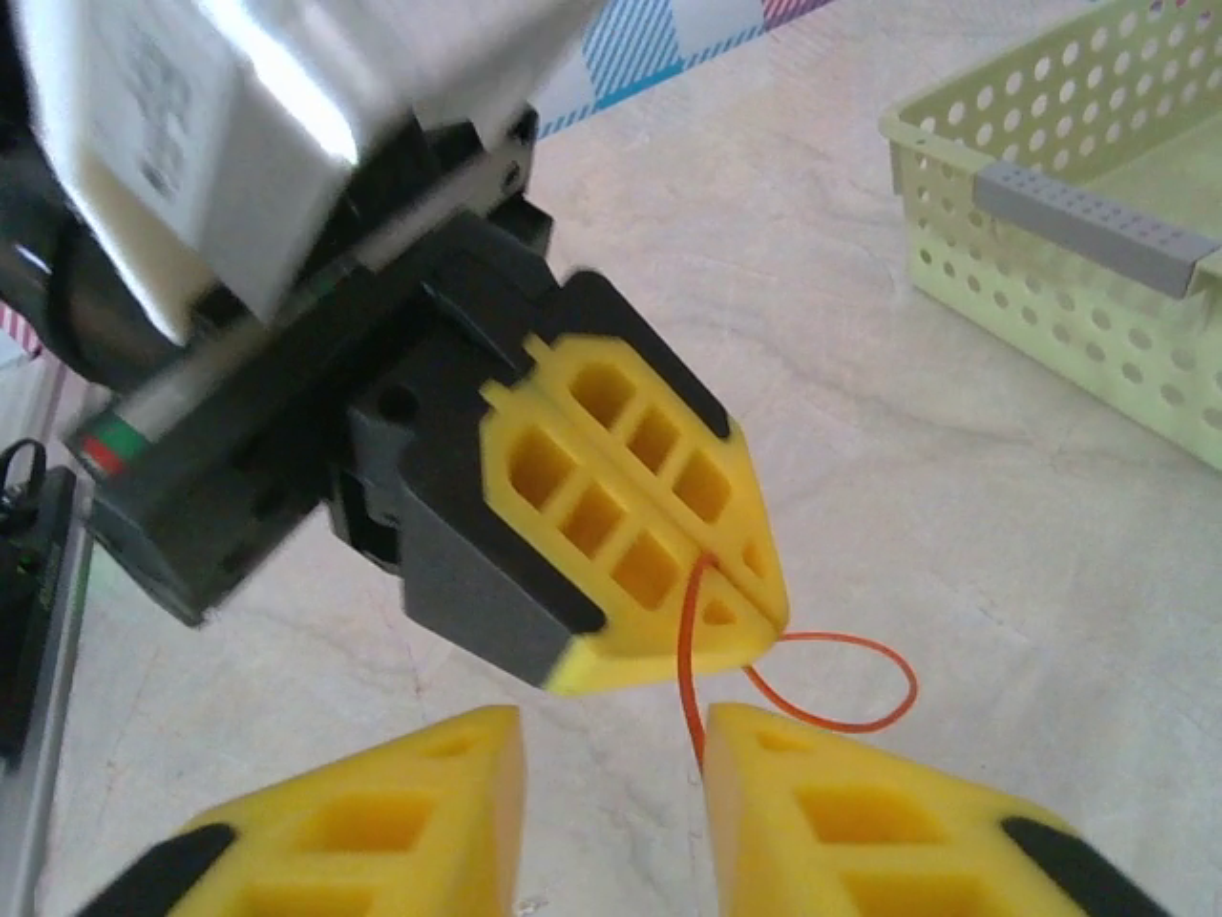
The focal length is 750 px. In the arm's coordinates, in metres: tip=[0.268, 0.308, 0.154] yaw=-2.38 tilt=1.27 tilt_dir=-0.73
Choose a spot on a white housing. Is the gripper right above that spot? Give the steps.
White housing: at (287, 115)
Spot straight below the gripper: below the picture
Error right in the picture ≈ -0.012 m
Error up in the picture ≈ 0.027 m
Picture right, in the arm's axes = (cos(yaw), sin(yaw)) = (cos(-2.38), sin(-2.38)) = (-0.724, -0.690)
Picture up, in the arm's axes = (-sin(yaw), cos(yaw)) = (0.690, -0.724)
Move = error right * picture right + error up * picture up = -0.012 * (-0.724, -0.690) + 0.027 * (0.690, -0.724) = (0.027, -0.011) m
New position = tip + move = (0.268, 0.308) + (0.027, -0.011) = (0.295, 0.297) m
Length of the move = sqrt(0.027^2 + (-0.011)^2) = 0.029 m
Lined up (within 0.02 m)? 0.029 >= 0.02, so no
